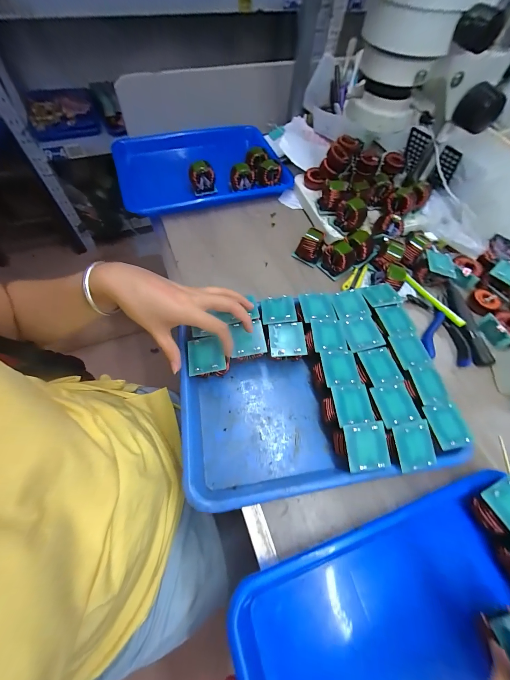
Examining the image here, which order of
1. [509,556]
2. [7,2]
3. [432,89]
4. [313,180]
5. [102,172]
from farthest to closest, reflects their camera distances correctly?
[102,172]
[7,2]
[313,180]
[432,89]
[509,556]

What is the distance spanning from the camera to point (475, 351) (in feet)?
1.306

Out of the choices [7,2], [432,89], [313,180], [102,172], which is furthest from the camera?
[102,172]

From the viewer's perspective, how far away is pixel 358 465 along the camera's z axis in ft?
0.909

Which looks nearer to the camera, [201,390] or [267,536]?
[267,536]

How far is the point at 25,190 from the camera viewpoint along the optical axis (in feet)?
3.809

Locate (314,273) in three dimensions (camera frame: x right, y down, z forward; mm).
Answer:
(105, -116, 465)

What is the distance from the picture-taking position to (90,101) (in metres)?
1.109

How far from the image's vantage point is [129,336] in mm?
1193

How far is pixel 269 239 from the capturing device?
0.490m

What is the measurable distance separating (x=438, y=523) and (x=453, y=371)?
0.207 metres

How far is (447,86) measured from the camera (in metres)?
0.375

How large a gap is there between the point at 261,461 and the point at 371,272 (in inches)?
14.16

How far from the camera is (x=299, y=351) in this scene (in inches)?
12.94

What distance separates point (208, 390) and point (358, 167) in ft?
1.711

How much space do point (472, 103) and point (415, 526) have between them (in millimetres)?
563

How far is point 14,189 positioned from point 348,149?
1403 millimetres

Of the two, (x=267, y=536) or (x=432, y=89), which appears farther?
(x=432, y=89)

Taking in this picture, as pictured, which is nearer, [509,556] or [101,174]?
[509,556]

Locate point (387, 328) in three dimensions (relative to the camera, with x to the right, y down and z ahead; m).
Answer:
(0.179, -0.016, 0.358)

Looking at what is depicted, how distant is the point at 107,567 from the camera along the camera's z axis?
248 mm

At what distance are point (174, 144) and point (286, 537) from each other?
77.3cm

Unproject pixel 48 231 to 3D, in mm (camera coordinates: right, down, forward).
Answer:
(-1014, -532, 1305)
